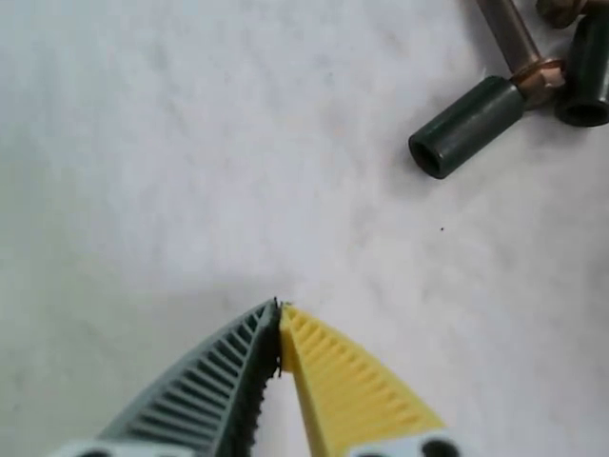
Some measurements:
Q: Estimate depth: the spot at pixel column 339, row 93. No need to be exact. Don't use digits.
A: Sixteen centimetres
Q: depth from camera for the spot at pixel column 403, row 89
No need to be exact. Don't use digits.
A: Sixteen centimetres
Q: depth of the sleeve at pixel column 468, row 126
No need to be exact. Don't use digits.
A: Fourteen centimetres
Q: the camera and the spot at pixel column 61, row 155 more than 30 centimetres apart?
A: No
